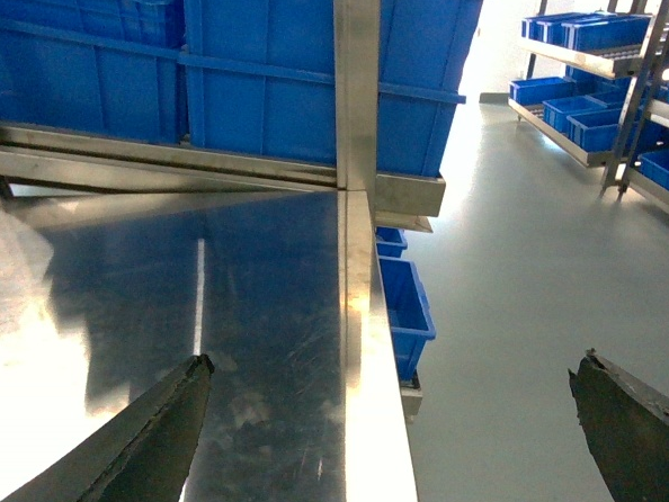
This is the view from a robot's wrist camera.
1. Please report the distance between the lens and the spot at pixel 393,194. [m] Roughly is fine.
0.81 m, roughly.
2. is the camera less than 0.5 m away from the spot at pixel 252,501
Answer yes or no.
Yes.
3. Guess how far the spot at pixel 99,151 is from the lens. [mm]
The camera is 776 mm from the spot at pixel 99,151.
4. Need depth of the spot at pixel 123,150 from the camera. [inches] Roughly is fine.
Around 31 in.
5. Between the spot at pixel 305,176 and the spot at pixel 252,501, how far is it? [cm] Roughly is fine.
Around 58 cm, point to point.
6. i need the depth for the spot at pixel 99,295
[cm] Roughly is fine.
50 cm, roughly.
